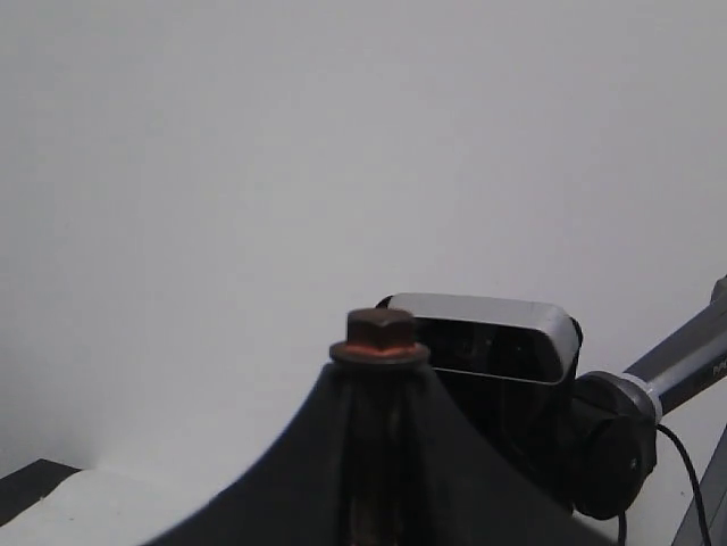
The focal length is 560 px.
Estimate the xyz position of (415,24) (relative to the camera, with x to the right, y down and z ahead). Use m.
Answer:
(0.054, -0.240, 0.604)

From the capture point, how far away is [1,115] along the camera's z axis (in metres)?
0.713

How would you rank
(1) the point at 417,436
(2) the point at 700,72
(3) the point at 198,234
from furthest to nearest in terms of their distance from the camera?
(3) the point at 198,234 → (2) the point at 700,72 → (1) the point at 417,436

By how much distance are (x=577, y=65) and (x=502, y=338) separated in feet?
1.472

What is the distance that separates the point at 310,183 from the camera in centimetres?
65.2

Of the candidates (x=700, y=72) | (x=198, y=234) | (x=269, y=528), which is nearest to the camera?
(x=269, y=528)

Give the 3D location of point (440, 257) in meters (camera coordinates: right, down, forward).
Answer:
(0.086, 0.010, 0.633)

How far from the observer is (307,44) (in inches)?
24.80

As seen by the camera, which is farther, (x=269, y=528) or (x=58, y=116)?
(x=58, y=116)

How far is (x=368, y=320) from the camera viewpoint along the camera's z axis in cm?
11.0

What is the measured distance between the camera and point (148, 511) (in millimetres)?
707

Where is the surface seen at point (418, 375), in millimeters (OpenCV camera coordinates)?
(10, 24, 108)

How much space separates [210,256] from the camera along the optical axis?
68.8 centimetres

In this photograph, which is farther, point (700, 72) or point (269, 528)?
point (700, 72)

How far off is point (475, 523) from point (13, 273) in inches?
32.54

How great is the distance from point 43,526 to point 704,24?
0.884 m

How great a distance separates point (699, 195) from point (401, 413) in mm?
585

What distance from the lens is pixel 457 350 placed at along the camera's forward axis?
0.231 m

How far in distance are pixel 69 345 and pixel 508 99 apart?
0.625 metres

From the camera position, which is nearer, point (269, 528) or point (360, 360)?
point (269, 528)

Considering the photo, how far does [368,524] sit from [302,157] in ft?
1.873

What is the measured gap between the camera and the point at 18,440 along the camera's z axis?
2.549 feet

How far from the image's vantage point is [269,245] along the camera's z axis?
672 mm
